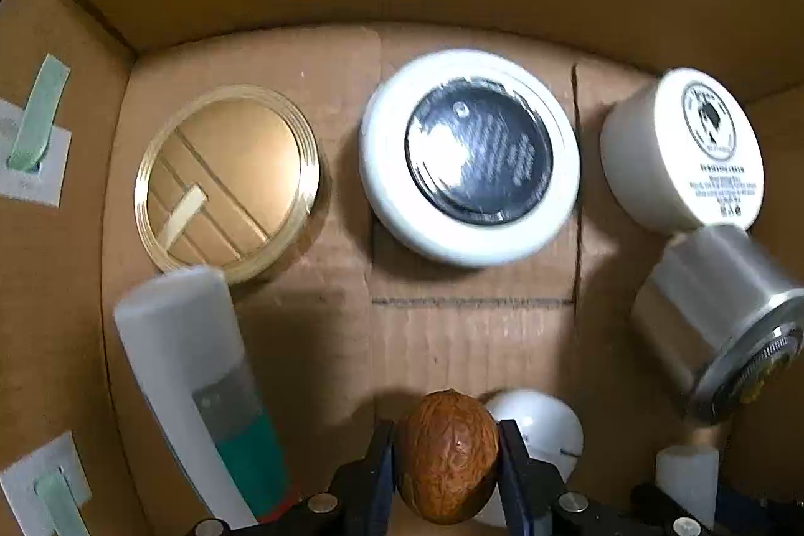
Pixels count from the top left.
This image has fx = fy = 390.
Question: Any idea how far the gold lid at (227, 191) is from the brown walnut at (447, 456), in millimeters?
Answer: That's roughly 109 millimeters.

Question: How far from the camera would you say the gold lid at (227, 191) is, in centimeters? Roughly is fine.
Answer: Its depth is about 11 centimeters.

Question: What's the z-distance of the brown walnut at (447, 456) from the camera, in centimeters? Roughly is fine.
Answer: About 10 centimeters from the camera.

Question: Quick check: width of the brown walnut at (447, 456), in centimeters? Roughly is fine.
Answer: Around 3 centimeters, I'd say.

